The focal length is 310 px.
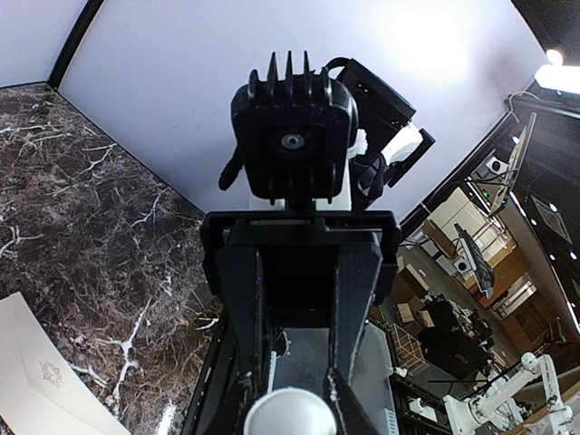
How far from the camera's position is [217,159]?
743mm

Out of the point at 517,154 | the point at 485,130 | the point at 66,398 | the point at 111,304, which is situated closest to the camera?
the point at 66,398

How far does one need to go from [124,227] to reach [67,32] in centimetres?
59.5

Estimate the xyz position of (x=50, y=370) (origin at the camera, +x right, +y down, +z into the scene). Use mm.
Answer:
(-260, 170, 252)

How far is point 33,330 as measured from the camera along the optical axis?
268mm

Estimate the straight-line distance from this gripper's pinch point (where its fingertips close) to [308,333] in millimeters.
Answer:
602

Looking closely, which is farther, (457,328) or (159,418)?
(457,328)

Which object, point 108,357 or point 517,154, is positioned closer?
point 108,357

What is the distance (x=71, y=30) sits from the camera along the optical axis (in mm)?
594

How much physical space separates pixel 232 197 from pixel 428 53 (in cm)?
59.5

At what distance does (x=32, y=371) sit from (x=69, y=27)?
2.664ft

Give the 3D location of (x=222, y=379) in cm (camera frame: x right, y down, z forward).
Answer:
(-9.1, 24.3, 42.3)

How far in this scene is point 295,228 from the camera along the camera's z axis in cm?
15.0

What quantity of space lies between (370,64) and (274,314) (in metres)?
0.64

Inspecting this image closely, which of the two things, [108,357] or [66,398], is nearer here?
[66,398]

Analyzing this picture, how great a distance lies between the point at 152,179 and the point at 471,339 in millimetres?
3548

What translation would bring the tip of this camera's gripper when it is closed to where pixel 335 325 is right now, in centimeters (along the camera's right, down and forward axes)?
(1.8, -1.2, 2.4)

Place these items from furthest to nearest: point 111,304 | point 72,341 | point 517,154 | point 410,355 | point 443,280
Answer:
point 443,280 → point 410,355 → point 517,154 → point 111,304 → point 72,341

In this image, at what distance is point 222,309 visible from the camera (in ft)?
1.77

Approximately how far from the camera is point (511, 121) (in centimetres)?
61.3

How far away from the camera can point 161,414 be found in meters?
0.32

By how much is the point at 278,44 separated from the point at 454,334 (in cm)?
336.9

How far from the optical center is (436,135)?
26.28 inches

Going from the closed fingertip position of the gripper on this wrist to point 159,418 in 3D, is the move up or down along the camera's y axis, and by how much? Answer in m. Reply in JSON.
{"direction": "down", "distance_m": 0.192}

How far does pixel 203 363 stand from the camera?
423mm

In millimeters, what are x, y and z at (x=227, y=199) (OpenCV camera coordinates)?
(-141, -48, 784)

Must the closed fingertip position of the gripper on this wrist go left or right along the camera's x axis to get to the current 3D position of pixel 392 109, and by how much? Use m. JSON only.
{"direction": "right", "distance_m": 0.067}
